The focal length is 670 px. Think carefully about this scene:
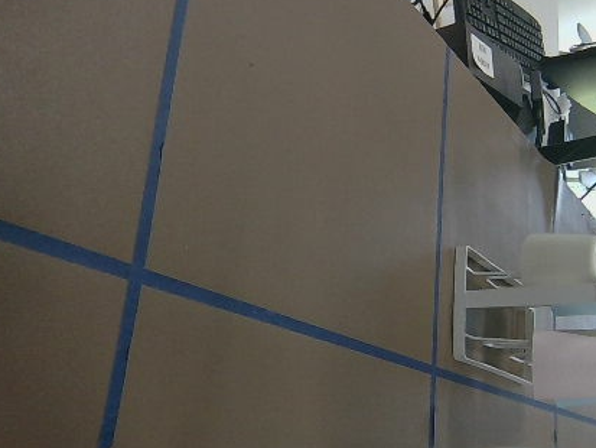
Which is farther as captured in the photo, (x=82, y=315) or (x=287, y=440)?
(x=287, y=440)

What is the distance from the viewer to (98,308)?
38.5 centimetres

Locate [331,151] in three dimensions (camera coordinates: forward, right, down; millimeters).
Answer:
(593, 29, -64)

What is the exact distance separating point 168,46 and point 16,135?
13.3cm

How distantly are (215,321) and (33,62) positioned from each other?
0.20 metres

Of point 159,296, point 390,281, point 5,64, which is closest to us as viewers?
point 5,64

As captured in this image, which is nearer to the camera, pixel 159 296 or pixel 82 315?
pixel 82 315

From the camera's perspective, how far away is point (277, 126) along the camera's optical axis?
1.762ft

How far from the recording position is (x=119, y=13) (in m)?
0.42

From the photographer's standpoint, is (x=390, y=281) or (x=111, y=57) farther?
(x=390, y=281)

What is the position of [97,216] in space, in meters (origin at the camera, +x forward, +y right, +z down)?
(0.393, -0.115, -0.004)

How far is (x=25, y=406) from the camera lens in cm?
34.3

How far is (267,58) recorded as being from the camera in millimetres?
538

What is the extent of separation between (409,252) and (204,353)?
30.2 cm

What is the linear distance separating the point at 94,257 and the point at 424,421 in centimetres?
41.3

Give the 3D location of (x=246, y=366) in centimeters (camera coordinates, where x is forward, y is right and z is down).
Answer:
(47.4, -3.7, 10.0)

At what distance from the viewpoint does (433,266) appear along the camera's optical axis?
0.72 metres

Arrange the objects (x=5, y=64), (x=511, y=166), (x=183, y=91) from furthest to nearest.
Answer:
1. (x=511, y=166)
2. (x=183, y=91)
3. (x=5, y=64)

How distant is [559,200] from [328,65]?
67.8 centimetres

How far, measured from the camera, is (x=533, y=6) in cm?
150.4

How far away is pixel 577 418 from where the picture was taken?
1.07 metres

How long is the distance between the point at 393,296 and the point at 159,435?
30.5cm

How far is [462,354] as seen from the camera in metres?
0.74
